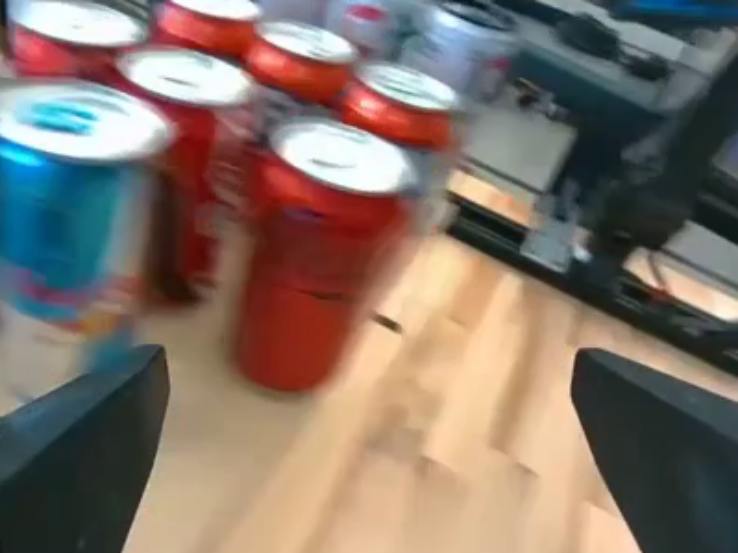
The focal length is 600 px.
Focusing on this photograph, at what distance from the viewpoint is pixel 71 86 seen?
0.642 ft

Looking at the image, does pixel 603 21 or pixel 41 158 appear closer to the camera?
pixel 41 158

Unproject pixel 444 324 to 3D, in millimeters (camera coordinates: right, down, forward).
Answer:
(75, 49, 618)

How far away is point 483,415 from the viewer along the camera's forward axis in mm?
536

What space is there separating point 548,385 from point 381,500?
23.0cm

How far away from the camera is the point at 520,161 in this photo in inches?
117.82

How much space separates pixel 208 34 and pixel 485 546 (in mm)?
390

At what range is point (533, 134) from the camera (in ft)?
10.920

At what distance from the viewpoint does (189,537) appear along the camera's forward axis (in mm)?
230

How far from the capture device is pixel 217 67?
271 millimetres

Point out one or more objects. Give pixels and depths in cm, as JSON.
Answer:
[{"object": "blue can", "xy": [63, 208], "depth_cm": 17.8}, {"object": "red can", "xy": [322, 254], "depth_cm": 23.8}]

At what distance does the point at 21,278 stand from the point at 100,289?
0.027 m

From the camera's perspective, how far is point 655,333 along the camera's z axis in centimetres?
71.2

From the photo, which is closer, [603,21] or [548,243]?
[548,243]

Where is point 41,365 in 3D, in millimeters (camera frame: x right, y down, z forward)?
(-127, 35, 223)

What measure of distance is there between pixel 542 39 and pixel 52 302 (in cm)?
103.0

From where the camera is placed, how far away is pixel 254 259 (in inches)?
10.09

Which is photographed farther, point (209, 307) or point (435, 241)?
point (435, 241)
